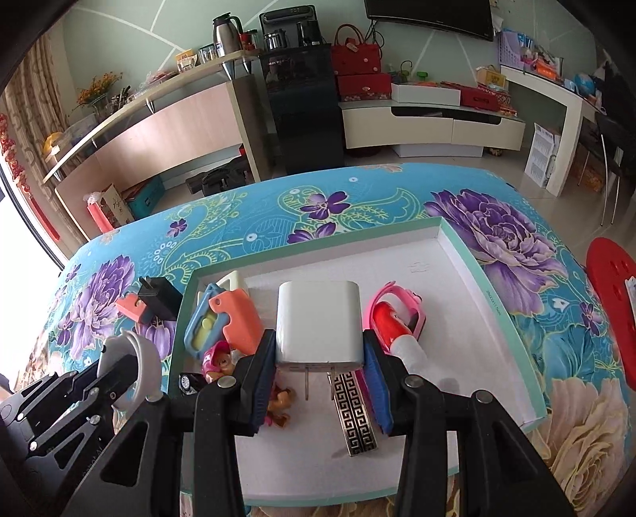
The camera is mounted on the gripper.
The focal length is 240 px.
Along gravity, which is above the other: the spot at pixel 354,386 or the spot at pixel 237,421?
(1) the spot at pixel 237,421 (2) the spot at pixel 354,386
(1) the spot at pixel 237,421
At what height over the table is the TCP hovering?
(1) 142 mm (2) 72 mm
(2) 72 mm
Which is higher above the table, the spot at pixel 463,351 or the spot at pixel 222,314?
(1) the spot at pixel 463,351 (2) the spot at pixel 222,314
(2) the spot at pixel 222,314
